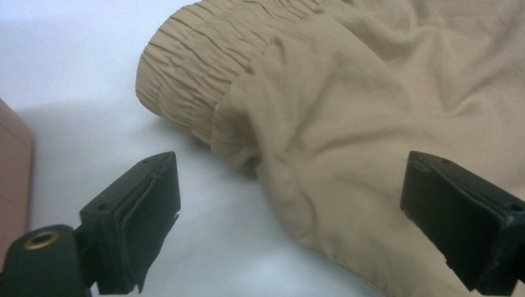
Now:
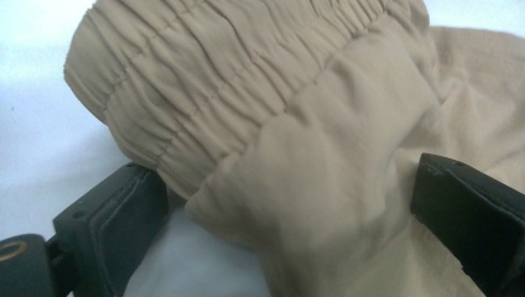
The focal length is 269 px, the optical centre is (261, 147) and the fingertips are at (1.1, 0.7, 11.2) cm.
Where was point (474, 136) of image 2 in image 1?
[450, 70]
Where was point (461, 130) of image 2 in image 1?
[437, 67]
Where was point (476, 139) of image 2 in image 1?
[451, 72]
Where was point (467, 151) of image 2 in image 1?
[444, 84]
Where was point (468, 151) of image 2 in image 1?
[445, 84]
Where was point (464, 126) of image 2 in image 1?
[440, 64]
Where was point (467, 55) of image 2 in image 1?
[440, 5]
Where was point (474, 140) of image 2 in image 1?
[450, 73]
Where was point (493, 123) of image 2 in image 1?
[470, 57]
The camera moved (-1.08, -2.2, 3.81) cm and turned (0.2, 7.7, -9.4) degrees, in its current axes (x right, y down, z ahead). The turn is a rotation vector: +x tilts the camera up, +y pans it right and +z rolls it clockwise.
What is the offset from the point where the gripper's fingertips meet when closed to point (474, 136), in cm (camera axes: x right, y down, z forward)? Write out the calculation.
In image 1: (450, 70)
Lens distortion: small
Corrected for the turn = (450, 70) rotated by (-0.2, -7.7, 9.4) degrees = (409, 104)
Parallax in x = 409 - 474 = -65 px
Pixels from centre = 409 - 261 = 148 px
Depth = (focal length * move right - pixels from centre * move ahead) / parallax = (269 * (-1.08) - 148 * 3.81) / (-65) = (-290.52 - 563.88) / (-65) = -854.4 / (-65) = 13.1 cm
Right of the camera ~ 10.5 cm
Down from the camera ~ -0.6 cm
From the fingertips = (right, down, depth) - fingertips = (10.5, -0.6, 13.1) - (1.1, 0.7, 11.2) = (9.4, -1.3, 1.9) cm
Would the fingertips close on that exact spot? no
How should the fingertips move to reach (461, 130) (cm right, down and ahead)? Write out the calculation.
In image 1: (437, 67)
Lens distortion: small
Corrected for the turn = (437, 67) rotated by (-0.2, -7.7, 9.4) degrees = (399, 99)
Parallax in x = 399 - 461 = -62 px
Pixels from centre = 399 - 261 = 138 px
Depth = (focal length * move right - pixels from centre * move ahead) / parallax = (269 * (-1.08) - 138 * 3.81) / (-62) = (-290.52 - 525.78) / (-62) = -816.3 / (-62) = 13.2 cm
Right of the camera = (x - centre x) * depth / focal length = (461 - 261) * 13.2 / 269 = 9.8 cm
Down from the camera = (y - centre y) * depth / focal length = (130 - 147) * 13.2 / 269 = -0.8 cm
From the fingertips = (right, down, depth) - fingertips = (9.8, -0.8, 13.2) - (1.1, 0.7, 11.2) = (8.7, -1.5, 2.0) cm
Would the fingertips close on that exact spot? no
